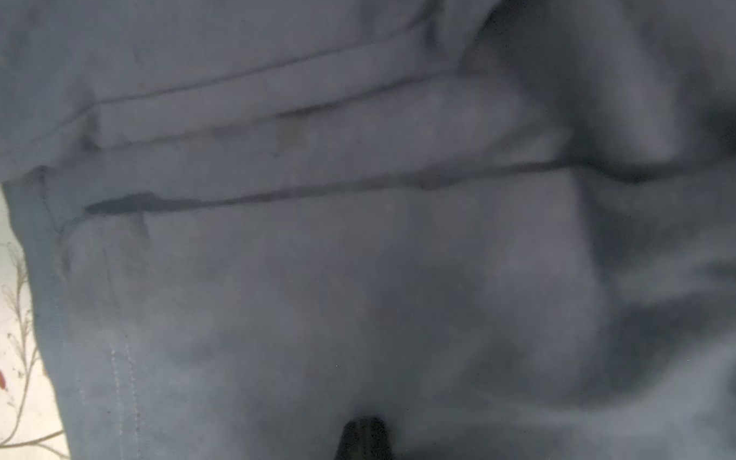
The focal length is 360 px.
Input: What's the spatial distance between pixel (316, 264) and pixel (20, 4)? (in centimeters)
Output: 10.3 cm
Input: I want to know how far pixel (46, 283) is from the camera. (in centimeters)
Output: 12.3 cm
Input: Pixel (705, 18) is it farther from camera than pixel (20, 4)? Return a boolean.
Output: false
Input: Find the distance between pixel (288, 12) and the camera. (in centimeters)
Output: 8.2 cm
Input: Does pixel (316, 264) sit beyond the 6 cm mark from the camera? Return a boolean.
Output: true
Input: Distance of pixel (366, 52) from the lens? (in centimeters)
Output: 8.1 cm
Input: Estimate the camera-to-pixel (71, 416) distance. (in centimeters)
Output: 12.6 cm
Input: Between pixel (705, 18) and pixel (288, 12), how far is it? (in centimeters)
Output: 7.9 cm
